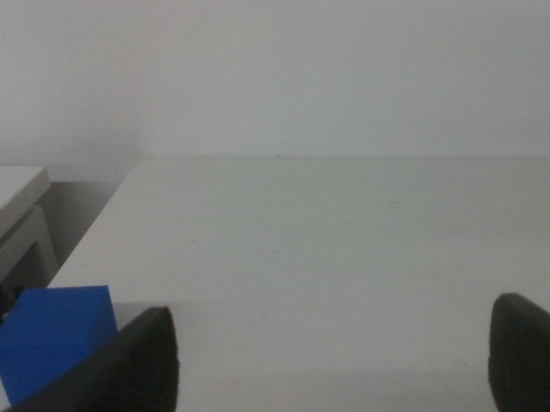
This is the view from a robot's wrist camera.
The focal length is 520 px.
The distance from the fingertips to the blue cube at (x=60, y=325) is 242mm.
